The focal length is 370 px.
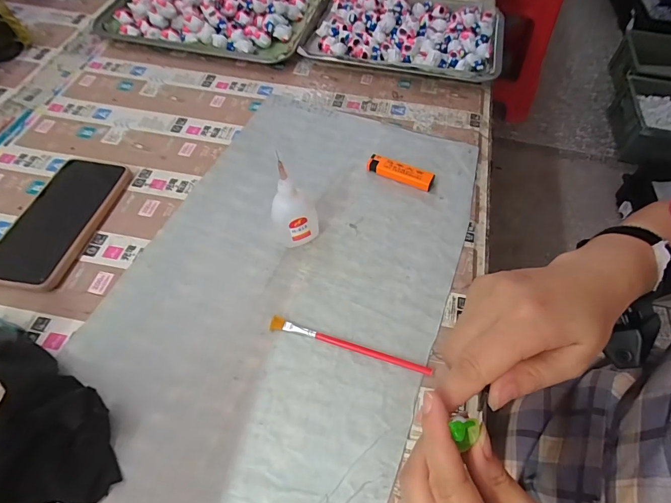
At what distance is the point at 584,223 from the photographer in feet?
3.94

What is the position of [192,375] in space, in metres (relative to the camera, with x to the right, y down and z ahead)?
(-0.121, 0.107, 0.330)

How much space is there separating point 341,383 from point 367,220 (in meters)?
0.18

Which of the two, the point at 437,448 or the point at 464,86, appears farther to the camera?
the point at 464,86

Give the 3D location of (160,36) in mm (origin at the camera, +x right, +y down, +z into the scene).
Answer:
(-255, -317, 588)

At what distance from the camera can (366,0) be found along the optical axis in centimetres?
59.4

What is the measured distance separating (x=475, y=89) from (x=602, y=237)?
13.25 inches

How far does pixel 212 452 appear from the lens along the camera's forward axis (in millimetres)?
297

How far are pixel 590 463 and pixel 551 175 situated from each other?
131.1cm

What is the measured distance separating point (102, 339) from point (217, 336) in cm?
9.9

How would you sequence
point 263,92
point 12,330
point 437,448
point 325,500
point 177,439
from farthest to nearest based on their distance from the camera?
point 263,92, point 12,330, point 177,439, point 325,500, point 437,448

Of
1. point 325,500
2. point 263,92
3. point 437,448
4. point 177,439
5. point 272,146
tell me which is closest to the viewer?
point 437,448

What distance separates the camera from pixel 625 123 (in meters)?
1.37

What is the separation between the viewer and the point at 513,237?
1.18m

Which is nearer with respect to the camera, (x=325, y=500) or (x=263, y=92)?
(x=325, y=500)

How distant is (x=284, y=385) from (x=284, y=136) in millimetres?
316

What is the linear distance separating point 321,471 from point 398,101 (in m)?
0.46

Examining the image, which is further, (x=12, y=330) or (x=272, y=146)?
(x=272, y=146)

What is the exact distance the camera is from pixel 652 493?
19.7 centimetres

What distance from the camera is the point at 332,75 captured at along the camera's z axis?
0.56 meters

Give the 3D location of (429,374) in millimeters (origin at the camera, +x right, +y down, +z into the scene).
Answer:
(83, 108, 314)

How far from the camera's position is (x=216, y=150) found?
0.48 meters

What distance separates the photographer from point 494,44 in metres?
0.56
